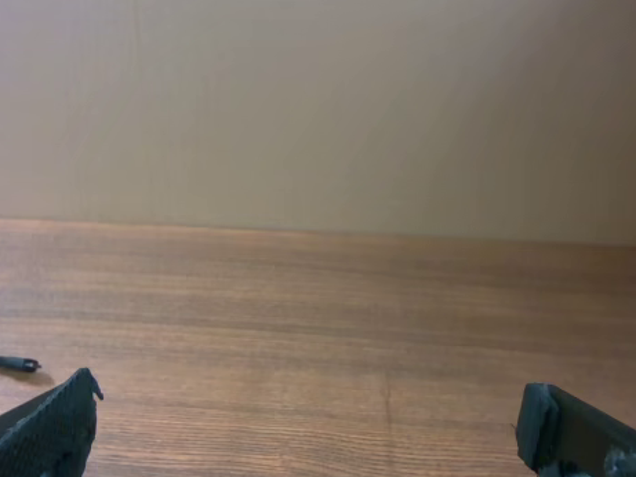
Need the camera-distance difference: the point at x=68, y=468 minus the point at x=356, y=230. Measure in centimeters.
-55.1 centimeters
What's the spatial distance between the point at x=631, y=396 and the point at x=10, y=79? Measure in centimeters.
74.0 centimeters
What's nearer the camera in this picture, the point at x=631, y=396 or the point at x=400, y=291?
the point at x=631, y=396
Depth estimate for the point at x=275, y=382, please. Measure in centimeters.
35.9 centimeters
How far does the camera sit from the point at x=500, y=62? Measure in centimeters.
53.8 centimeters
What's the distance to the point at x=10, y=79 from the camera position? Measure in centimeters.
54.6 centimeters
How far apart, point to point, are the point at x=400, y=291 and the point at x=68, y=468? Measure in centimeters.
43.5 centimeters
